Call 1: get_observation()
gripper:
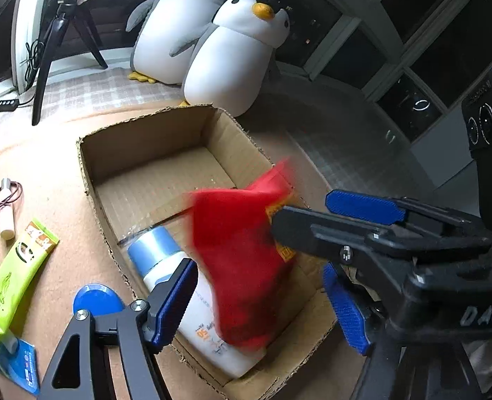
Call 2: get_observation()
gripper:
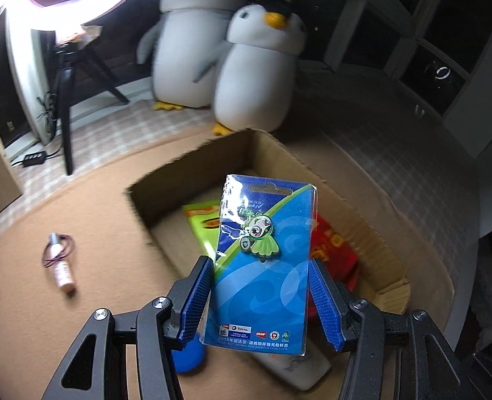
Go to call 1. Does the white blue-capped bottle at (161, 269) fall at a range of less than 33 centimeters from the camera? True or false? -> True.
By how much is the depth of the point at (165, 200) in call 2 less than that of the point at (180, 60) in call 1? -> 6.5 centimeters.
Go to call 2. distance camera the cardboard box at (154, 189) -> ~20.5 centimeters.
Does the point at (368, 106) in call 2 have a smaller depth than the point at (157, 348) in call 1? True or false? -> False.
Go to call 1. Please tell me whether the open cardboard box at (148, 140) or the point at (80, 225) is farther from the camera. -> The open cardboard box at (148, 140).
